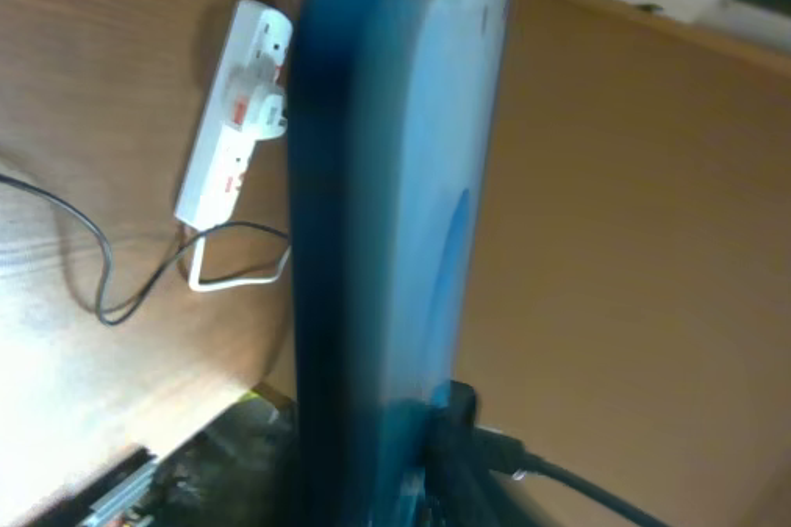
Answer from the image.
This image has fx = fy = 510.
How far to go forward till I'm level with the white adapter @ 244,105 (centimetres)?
35.4 centimetres ahead.
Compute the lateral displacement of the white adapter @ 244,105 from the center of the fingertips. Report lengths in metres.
Maybe 0.108 metres to the left.
